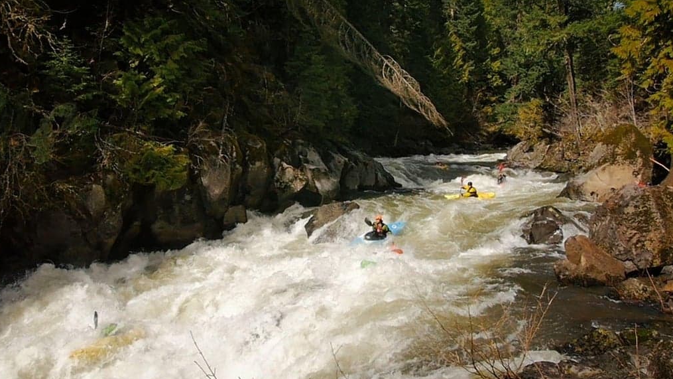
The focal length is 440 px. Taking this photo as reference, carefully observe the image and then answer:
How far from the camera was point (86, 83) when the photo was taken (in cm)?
811

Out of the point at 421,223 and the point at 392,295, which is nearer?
the point at 392,295

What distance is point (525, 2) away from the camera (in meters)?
23.3

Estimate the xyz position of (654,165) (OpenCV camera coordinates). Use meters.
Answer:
(9.39, -0.71, 12.84)

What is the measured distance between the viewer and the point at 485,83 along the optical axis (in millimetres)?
36481

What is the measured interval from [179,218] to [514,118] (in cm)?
2447

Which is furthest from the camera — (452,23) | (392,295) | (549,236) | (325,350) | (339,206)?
(452,23)

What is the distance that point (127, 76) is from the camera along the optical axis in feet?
28.4

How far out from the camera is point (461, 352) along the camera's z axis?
5.54m

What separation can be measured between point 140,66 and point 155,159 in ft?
7.12

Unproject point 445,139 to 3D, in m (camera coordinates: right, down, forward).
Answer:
(7.92, -3.66, 31.57)

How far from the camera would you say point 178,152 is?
959 cm

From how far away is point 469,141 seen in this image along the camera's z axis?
109 ft

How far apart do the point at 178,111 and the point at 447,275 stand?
634 centimetres

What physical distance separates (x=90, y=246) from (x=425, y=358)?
6.52 metres

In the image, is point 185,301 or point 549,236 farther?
point 549,236

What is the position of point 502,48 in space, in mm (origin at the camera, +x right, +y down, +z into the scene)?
(14286, -12071, 37132)

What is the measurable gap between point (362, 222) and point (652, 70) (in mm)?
8703

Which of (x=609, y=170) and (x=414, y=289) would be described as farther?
(x=609, y=170)

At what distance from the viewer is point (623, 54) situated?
12502mm

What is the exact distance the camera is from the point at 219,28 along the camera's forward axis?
1173 cm

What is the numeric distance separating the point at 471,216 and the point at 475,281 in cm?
459

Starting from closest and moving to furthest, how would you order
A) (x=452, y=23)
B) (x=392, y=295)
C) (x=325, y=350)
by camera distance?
(x=325, y=350) → (x=392, y=295) → (x=452, y=23)
